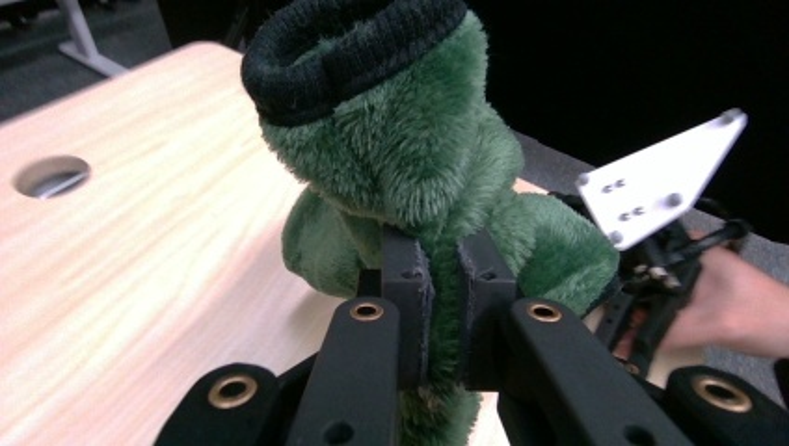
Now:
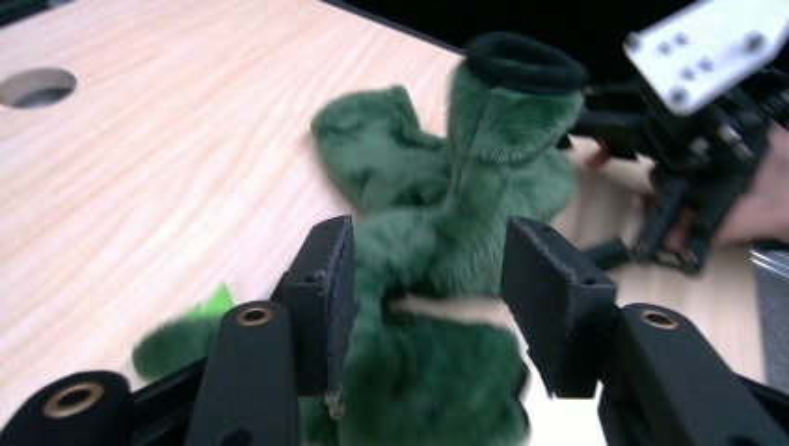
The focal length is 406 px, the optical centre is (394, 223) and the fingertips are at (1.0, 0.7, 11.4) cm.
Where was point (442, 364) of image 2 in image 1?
out of view
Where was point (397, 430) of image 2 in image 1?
out of view
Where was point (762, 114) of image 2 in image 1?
[686, 252]
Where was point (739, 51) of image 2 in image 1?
[663, 204]
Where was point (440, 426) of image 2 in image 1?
out of view
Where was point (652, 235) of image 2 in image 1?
[606, 338]
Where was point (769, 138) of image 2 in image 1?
[702, 261]
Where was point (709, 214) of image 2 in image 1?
[649, 335]
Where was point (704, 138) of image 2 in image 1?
[643, 265]
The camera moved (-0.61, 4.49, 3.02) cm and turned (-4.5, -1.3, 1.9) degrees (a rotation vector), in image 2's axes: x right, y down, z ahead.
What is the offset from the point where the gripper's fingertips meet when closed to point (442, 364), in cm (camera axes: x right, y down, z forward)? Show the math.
In image 1: out of view, so can't triangulate
Depth by eye ≈ 17.7 cm
Right of the camera = (x − centre x) × depth ÷ focal length = (442 − 394) × 17.7 ÷ 406 = 2.1 cm
Down from the camera = (y − centre y) × depth ÷ focal length = (364 − 223) × 17.7 ÷ 406 = 6.1 cm
Offset = (right, down, depth) − fingertips = (2.1, 6.1, 17.7) − (1.0, 0.7, 11.4) = (1.1, 5.4, 6.3) cm
Would the fingertips close on that exact spot? no
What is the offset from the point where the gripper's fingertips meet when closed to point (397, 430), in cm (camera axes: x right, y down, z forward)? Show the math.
In image 1: out of view, so can't triangulate
Depth by eye ≈ 16.7 cm
Right of the camera = (x − centre x) × depth ÷ focal length = (397 − 394) × 16.7 ÷ 406 = 0.1 cm
Down from the camera = (y − centre y) × depth ÷ focal length = (430 − 223) × 16.7 ÷ 406 = 8.5 cm
Offset = (right, down, depth) − fingertips = (0.1, 8.5, 16.7) − (1.0, 0.7, 11.4) = (-0.9, 7.8, 5.3) cm
Would the fingertips close on that exact spot? no
